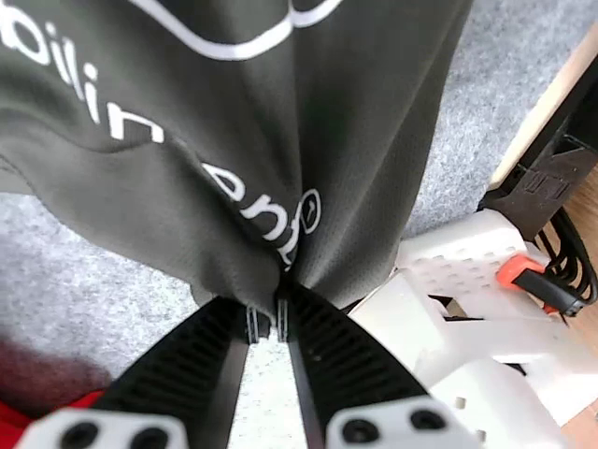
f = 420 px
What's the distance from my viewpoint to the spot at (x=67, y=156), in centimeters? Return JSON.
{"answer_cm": 12.4}
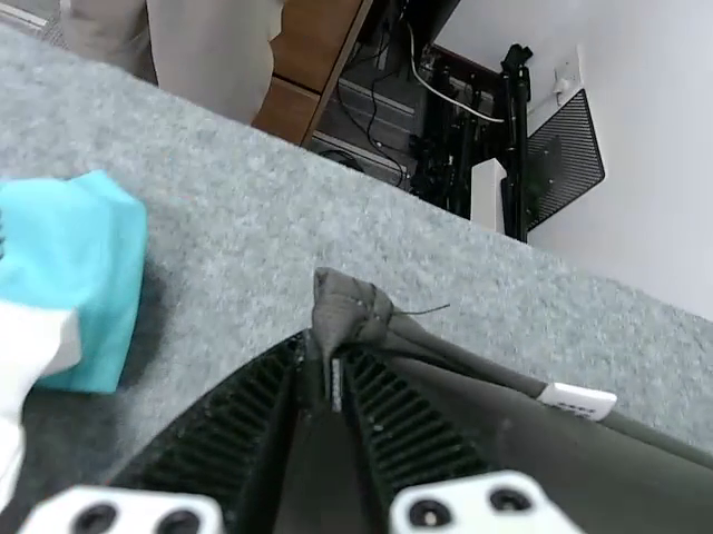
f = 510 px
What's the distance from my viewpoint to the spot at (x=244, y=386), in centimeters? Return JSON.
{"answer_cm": 10.6}
